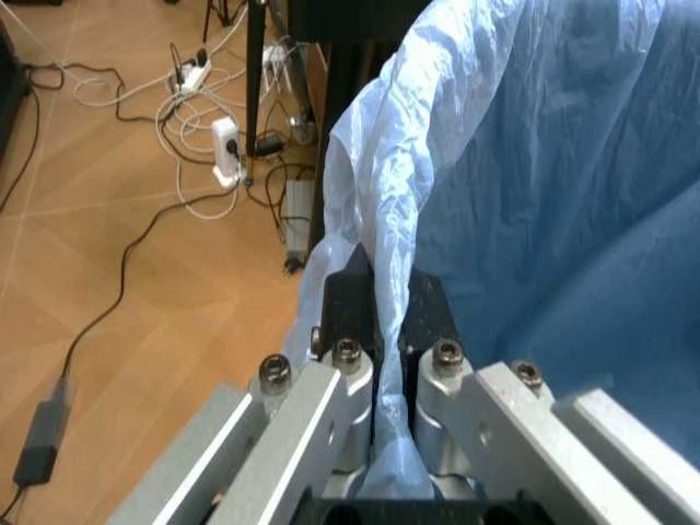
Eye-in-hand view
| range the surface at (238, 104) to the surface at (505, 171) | 59.8 inches. |
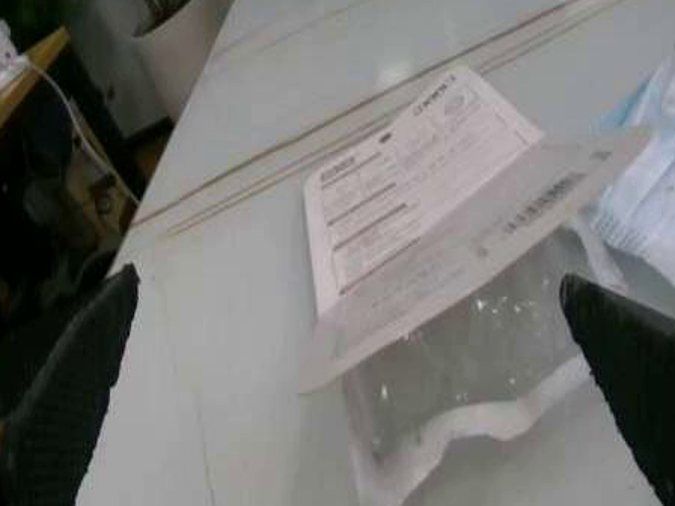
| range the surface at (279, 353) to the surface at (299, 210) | 3.2 inches. |
